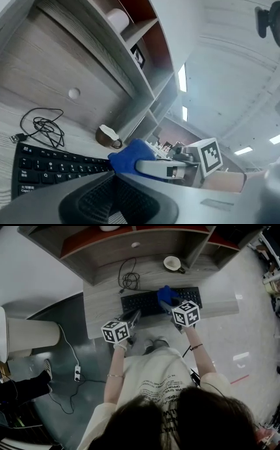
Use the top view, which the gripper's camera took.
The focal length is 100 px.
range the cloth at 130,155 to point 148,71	56 cm
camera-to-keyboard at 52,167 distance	9 cm
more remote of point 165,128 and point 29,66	Point 165,128
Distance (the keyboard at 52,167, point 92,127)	42 cm
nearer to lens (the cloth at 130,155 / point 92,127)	The cloth at 130,155
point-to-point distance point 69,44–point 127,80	31 cm
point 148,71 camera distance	63 cm
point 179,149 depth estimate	24 cm
